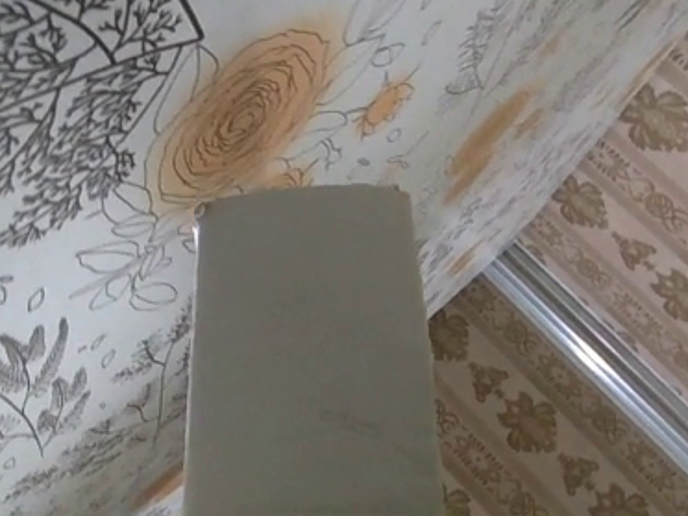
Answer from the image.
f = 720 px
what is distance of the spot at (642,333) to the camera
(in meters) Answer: 0.778
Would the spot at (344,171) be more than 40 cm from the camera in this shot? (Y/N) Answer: N
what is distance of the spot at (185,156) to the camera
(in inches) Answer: 4.7
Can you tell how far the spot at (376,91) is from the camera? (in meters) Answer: 0.162
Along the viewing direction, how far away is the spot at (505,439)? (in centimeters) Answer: 78.5
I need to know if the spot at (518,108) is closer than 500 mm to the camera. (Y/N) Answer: Y
